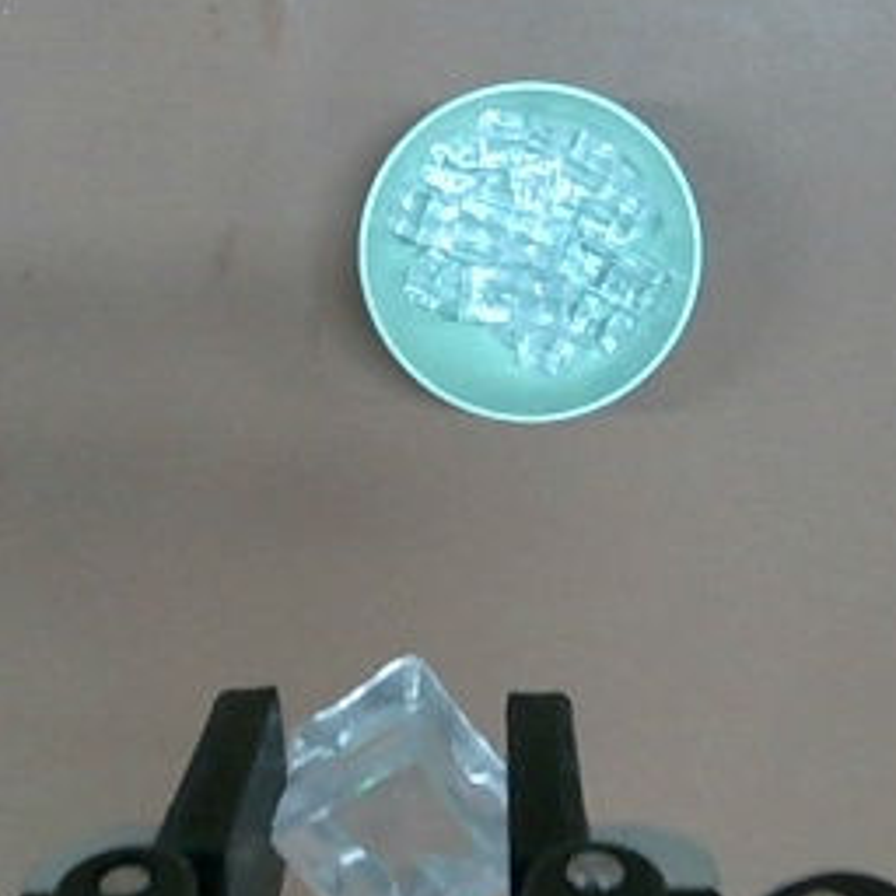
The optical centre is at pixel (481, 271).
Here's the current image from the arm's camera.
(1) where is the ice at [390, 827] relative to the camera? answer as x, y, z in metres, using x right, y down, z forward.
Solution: (-0.011, 0.071, 0.172)
